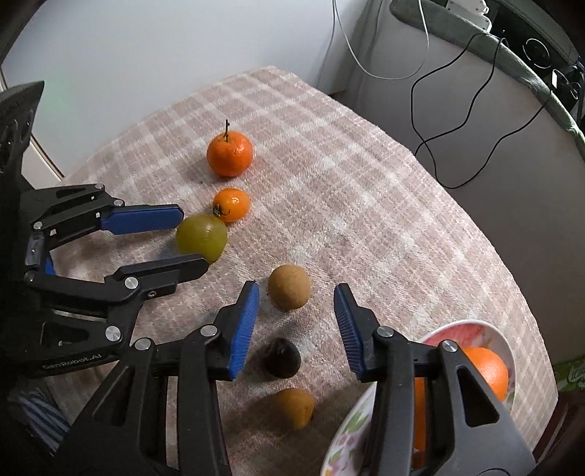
foreground pick, the cloth seen at (366, 190) vs the dark fruit seen at (282, 358): The dark fruit
the spot at (256, 233) distance from viewpoint: 6.2 inches
the spot at (283, 81) distance to camera: 9.9 inches
the spot at (218, 227) camera range: 5.4 inches
